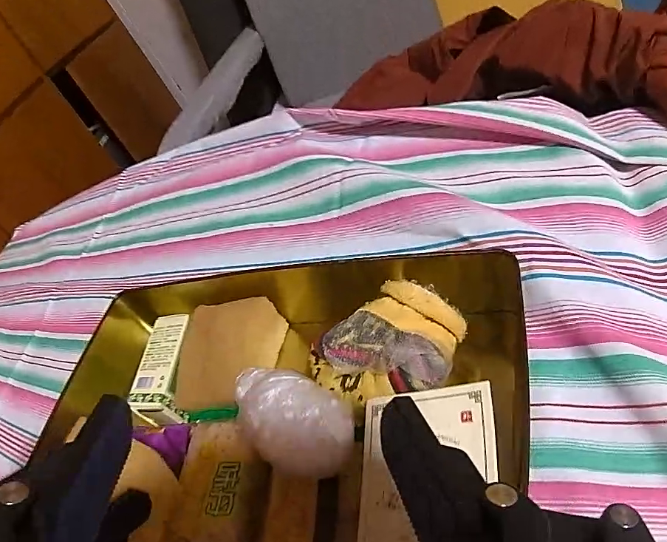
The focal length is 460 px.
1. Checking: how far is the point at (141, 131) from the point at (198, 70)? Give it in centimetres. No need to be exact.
28
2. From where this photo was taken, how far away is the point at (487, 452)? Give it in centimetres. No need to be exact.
15
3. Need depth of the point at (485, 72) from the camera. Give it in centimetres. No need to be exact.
39
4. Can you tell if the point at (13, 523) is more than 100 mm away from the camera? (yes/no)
no
